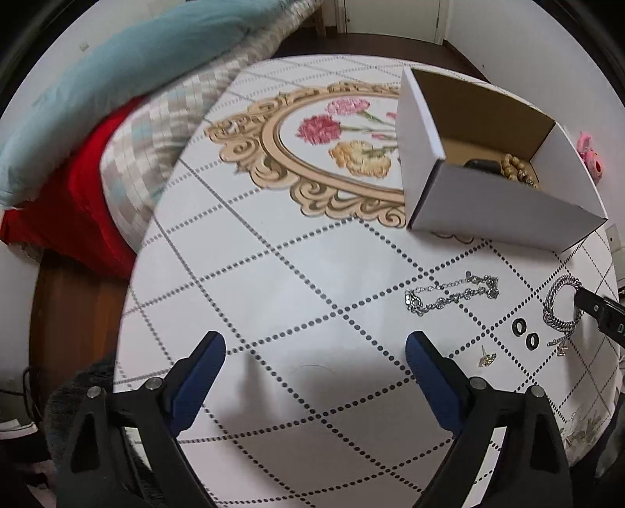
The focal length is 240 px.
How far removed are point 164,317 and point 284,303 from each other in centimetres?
9.9

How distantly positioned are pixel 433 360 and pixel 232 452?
0.14 metres

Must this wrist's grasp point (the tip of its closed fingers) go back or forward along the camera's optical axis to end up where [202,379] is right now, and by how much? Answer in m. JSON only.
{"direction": "back", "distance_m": 0.045}

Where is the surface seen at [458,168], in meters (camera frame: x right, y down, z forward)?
(0.071, -0.048, 0.096)

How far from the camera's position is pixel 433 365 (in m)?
0.08

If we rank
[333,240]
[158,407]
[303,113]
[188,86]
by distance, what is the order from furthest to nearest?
[188,86]
[303,113]
[333,240]
[158,407]

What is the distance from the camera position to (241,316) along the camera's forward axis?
15.4 cm

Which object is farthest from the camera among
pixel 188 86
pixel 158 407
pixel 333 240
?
pixel 188 86

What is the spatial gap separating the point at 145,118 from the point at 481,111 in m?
0.41

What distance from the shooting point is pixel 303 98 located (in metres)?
0.23

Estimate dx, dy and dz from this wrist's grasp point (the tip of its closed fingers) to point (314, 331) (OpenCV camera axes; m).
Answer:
(0.000, 0.007, 0.016)

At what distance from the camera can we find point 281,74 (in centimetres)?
26.7

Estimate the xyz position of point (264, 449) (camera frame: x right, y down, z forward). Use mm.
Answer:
(-33, 121, 121)

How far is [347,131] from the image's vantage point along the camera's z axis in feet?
0.67

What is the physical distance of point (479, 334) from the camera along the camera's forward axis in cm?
13.2

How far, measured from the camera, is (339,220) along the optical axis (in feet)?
0.56

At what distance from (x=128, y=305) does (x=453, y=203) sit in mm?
264

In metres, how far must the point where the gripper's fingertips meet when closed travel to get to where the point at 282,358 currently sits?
0.03

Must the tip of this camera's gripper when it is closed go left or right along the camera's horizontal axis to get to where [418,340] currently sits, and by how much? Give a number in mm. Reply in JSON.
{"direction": "right", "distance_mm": 51}

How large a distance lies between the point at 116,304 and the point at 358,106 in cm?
97.9

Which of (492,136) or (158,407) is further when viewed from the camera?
(492,136)

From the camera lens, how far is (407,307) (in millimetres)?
145

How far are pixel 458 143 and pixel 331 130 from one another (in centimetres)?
13.1

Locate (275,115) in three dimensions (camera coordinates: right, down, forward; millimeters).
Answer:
(-42, -165, 225)

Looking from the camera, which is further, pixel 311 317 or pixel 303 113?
pixel 303 113

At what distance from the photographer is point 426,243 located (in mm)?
158
